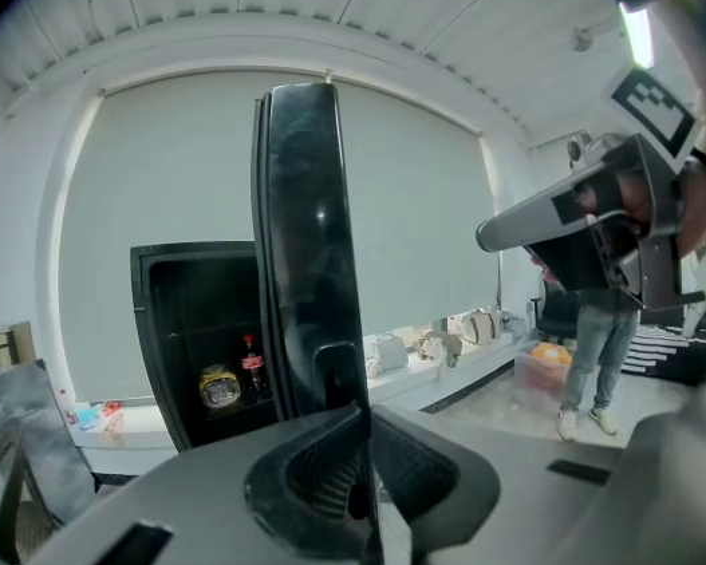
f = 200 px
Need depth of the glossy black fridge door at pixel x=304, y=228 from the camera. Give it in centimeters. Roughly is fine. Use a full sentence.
The glossy black fridge door at pixel x=304, y=228 sits 11 centimeters from the camera.
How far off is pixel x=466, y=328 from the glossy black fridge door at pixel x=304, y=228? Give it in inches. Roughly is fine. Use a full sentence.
Between the glossy black fridge door at pixel x=304, y=228 and pixel x=466, y=328, the distance is 71 inches.
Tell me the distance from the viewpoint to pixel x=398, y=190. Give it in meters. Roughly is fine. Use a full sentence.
The estimated depth of pixel x=398, y=190 from the camera is 1.45 meters.
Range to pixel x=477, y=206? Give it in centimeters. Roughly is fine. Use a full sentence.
Pixel x=477, y=206 sits 182 centimeters from the camera.
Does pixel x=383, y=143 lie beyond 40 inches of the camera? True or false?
True.
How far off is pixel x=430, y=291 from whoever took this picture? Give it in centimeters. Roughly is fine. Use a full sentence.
Pixel x=430, y=291 sits 152 centimeters from the camera.
